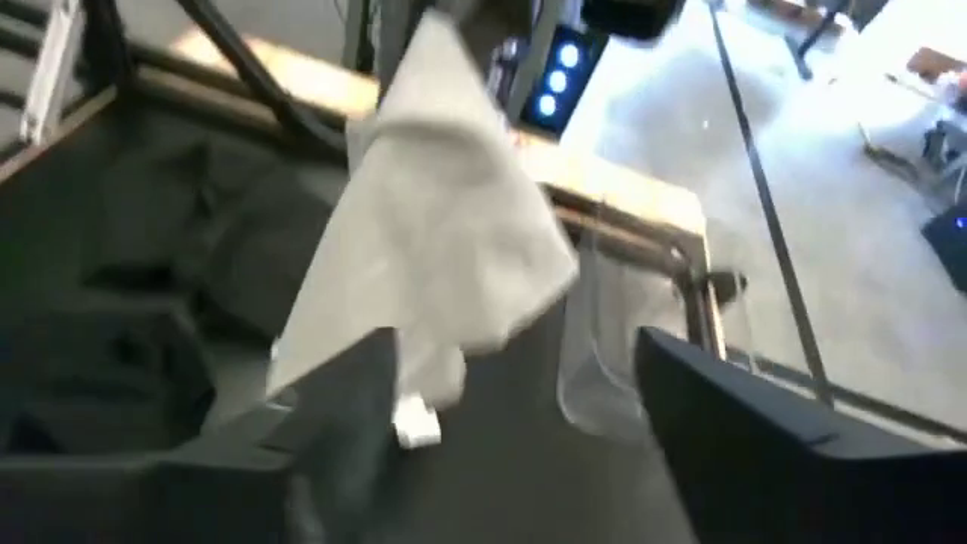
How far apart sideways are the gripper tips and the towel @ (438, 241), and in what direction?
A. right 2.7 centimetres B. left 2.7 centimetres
B

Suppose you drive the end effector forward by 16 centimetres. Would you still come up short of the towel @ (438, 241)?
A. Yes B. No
B

